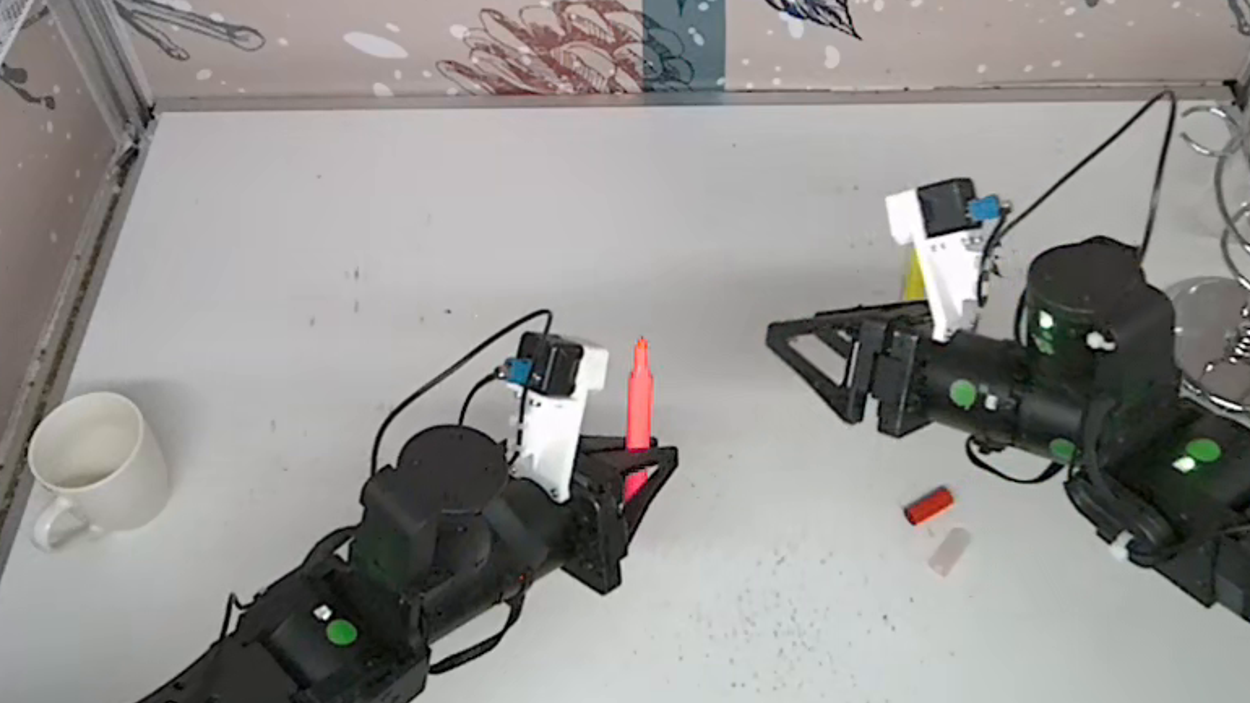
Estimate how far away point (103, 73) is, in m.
1.21
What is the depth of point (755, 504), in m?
0.94
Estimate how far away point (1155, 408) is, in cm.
60.7
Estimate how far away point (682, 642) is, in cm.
87.9
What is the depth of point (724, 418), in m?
1.00
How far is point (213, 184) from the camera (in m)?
1.19
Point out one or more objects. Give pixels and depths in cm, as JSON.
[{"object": "white ceramic mug", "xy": [103, 465], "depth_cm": 87.4}]
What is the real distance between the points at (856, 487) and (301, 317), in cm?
51.1
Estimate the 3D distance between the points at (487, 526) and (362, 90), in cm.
76.3
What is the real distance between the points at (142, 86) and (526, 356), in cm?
76.4
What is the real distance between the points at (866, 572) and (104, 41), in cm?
89.0
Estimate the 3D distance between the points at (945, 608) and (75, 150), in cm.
92.1
